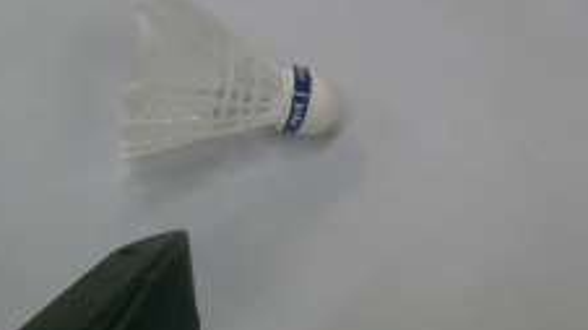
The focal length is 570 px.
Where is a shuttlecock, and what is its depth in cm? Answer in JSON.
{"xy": [219, 89], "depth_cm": 19.0}
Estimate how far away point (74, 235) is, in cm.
20.1
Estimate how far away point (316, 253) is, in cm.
21.6
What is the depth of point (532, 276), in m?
0.23
